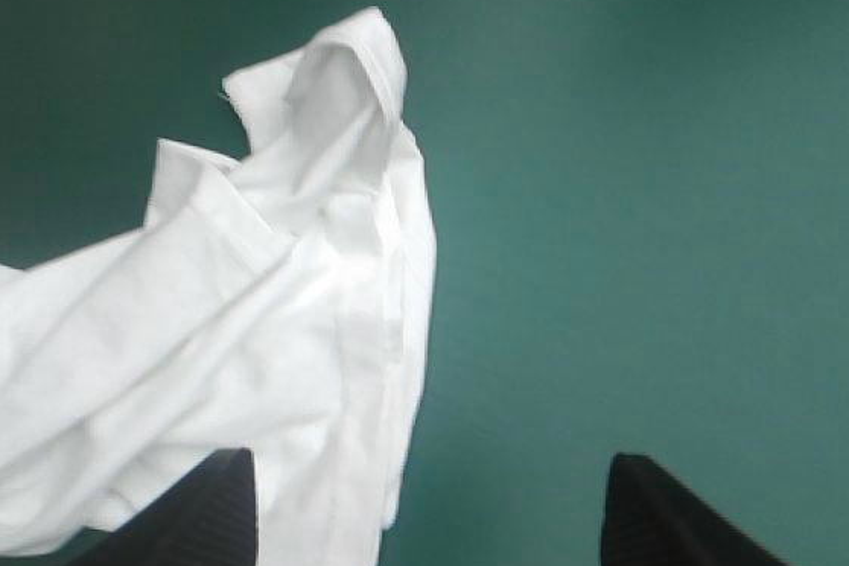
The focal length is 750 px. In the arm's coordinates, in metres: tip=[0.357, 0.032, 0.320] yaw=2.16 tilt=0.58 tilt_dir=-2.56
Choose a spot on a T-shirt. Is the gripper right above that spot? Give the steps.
T-shirt: pixel (244, 327)
Spot straight below the gripper: (418, 484)
Offset right in the image ~ -0.086 m
Offset up in the image ~ 0.072 m
Image right, in the arm's axes = (cos(yaw), sin(yaw)) = (cos(2.16), sin(2.16)) = (-0.556, 0.831)
Image up, in the arm's axes = (-sin(yaw), cos(yaw)) = (-0.831, -0.556)
Move = offset right * image right + offset up * image up = -0.086 * (-0.556, 0.831) + 0.072 * (-0.831, -0.556) = (-0.012, -0.111) m
Goal = tip + move = (0.357, 0.032) + (-0.012, -0.111) = (0.345, -0.079) m
Distance to move = sqrt((-0.012)**2 + (-0.111)**2) = 0.112 m
Lined up (within 0.02 m)? 0.112 >= 0.02, so no
